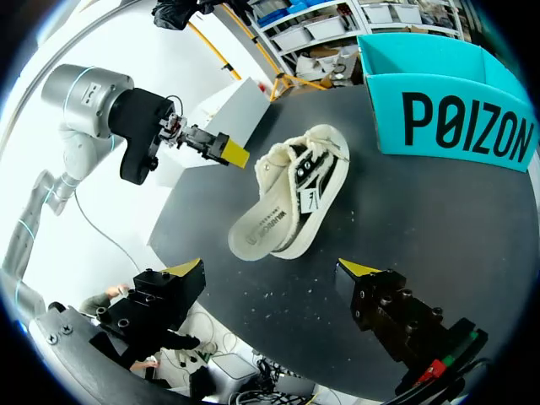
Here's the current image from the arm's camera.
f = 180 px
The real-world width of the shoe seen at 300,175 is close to 5 inches.
